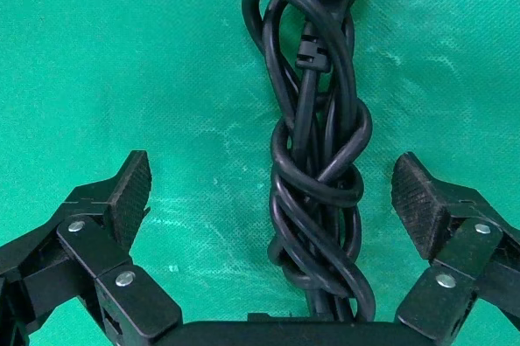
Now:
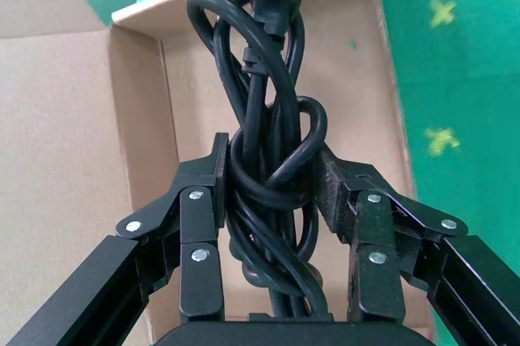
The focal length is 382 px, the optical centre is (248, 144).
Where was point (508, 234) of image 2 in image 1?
out of view
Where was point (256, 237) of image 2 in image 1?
moved
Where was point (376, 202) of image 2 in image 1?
on the gripper
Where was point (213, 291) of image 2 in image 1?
on the gripper
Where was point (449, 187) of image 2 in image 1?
out of view
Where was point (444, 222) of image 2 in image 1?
on the gripper
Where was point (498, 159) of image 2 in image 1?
out of view
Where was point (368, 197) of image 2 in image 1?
on the gripper
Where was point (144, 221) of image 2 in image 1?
on the gripper
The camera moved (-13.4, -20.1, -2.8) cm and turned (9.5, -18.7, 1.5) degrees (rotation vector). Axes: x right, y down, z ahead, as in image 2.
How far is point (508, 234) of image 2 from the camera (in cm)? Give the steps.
In image 1: out of view, so can't triangulate
Estimated depth ≈ 19.2 cm
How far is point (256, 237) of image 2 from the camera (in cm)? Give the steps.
In image 1: it moved, so can't triangulate
Estimated depth ≈ 14.8 cm
